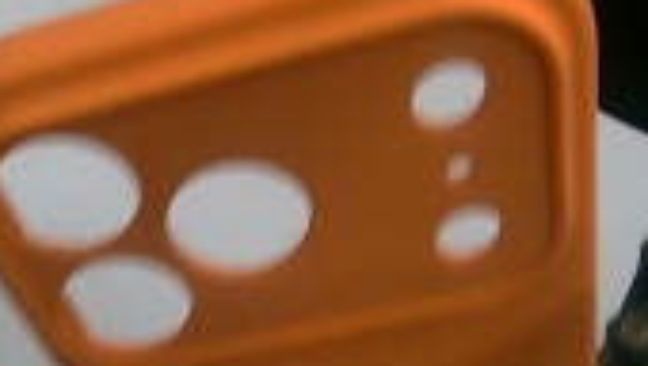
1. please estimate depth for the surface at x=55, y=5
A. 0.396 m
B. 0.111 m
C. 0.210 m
A
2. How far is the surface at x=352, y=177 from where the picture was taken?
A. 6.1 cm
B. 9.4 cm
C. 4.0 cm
B
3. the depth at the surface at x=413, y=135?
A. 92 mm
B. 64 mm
A
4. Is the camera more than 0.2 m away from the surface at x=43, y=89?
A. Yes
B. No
B
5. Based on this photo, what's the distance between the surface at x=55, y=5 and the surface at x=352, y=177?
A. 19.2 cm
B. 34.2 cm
B
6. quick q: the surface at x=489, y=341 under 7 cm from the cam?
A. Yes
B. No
B
